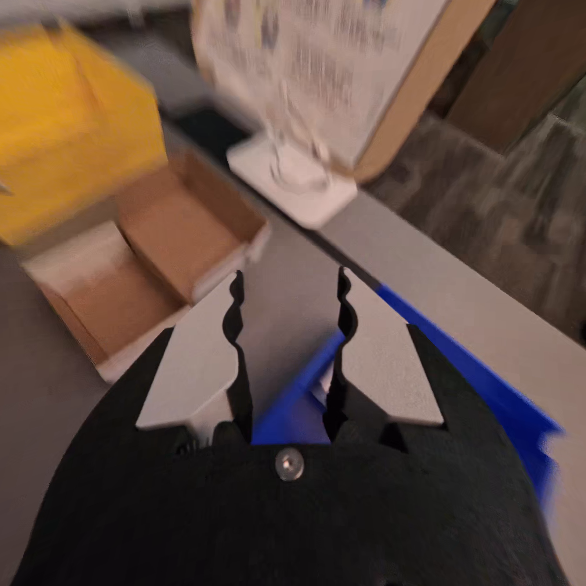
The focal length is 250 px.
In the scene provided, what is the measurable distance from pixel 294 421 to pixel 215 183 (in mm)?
303

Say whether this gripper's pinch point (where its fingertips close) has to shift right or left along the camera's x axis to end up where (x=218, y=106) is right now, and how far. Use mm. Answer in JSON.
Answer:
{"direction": "left", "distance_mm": 164}

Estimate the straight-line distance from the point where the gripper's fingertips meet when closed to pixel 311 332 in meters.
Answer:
0.209

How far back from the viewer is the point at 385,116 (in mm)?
260

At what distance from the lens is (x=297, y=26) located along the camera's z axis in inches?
10.64

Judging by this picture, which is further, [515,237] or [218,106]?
[515,237]

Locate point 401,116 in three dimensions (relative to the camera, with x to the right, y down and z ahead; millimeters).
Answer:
(112, -182, 254)

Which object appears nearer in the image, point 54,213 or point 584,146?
point 54,213

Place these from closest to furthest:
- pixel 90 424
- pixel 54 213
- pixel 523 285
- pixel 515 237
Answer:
pixel 90 424, pixel 54 213, pixel 523 285, pixel 515 237

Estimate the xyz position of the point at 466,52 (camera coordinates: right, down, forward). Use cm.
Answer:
(156.5, -217.5, 222.2)

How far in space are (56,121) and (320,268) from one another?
0.539 metres

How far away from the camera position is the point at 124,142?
0.370 metres

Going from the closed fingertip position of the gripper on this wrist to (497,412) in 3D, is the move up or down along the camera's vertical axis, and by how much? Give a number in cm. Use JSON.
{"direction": "down", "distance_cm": 14.3}

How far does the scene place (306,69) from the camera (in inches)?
11.13

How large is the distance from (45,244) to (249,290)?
29.1 centimetres

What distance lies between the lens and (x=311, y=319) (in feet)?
1.177

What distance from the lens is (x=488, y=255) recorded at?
4.898ft

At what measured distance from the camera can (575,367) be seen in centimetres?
38.6

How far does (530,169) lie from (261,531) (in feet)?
9.753

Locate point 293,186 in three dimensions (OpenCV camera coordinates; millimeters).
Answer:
(1, -200, 463)

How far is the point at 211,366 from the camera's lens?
7.6 centimetres

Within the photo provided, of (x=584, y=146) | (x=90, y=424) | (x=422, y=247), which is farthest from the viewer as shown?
(x=584, y=146)

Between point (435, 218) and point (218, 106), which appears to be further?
point (435, 218)

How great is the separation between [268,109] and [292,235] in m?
0.176

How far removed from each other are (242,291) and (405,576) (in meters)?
0.115

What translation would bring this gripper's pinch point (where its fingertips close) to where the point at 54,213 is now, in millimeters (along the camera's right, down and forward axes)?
(-347, -103, 206)

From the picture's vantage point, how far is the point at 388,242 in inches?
17.59
